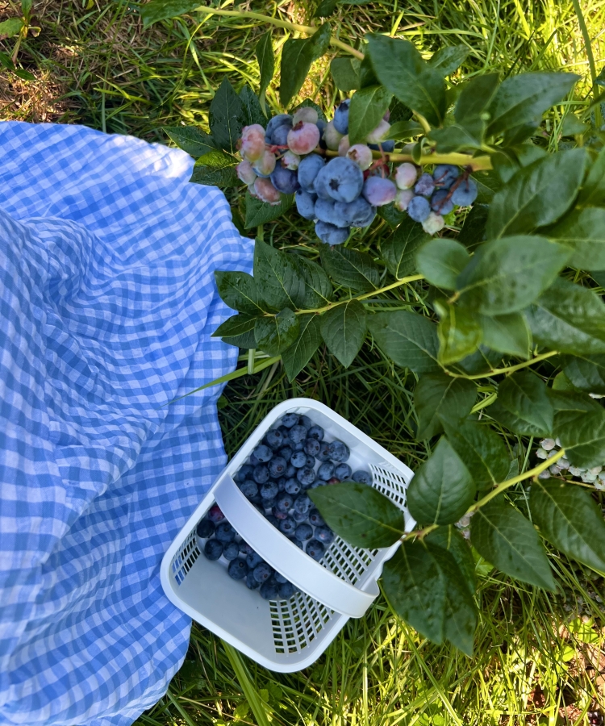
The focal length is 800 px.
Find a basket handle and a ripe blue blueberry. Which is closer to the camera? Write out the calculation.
Basket handle: at (289, 554), depth ≈ 58.3 cm
Ripe blue blueberry: at (341, 179), depth ≈ 35.0 cm
Compare the depths: 35.0 < 58.3
Closer: ripe blue blueberry
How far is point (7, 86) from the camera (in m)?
0.844
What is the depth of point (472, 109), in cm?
32.2
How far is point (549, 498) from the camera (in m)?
0.391
